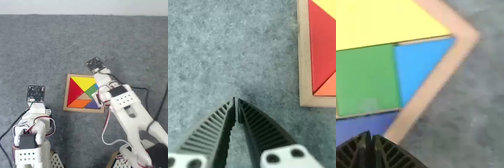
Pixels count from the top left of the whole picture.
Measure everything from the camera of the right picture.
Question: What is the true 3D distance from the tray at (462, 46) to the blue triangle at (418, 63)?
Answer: About 26 mm

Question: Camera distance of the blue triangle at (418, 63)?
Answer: About 147 mm

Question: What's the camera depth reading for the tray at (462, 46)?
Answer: About 152 mm

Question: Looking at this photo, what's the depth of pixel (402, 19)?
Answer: About 143 mm

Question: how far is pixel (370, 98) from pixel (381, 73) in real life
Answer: About 15 mm

